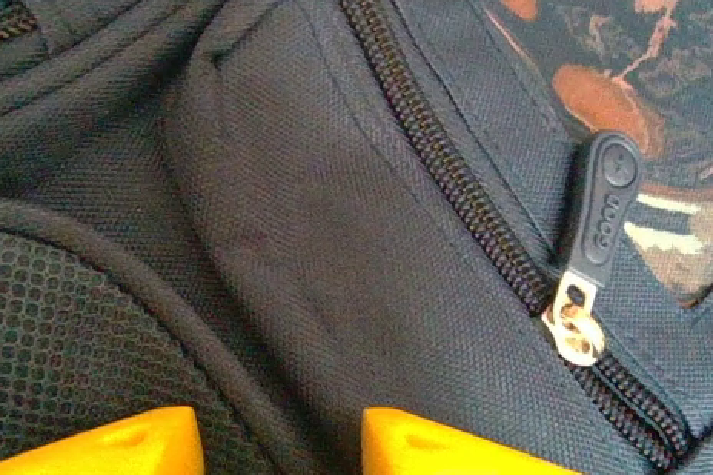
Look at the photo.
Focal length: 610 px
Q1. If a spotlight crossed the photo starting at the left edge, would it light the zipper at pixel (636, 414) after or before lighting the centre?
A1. after

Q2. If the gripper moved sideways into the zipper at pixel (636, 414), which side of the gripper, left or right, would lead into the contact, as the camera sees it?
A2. right

